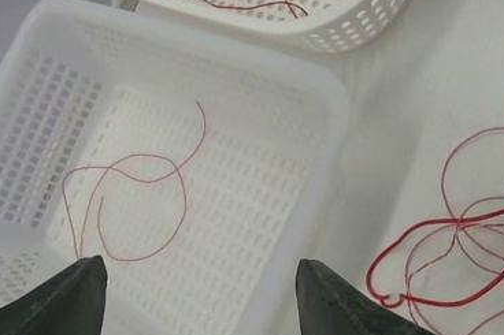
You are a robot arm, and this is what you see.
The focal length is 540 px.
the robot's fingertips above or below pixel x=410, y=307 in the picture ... above
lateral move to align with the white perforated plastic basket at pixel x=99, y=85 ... left by 11.5 cm
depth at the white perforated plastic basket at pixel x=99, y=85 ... 54.0 cm
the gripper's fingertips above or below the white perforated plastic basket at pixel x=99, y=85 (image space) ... below
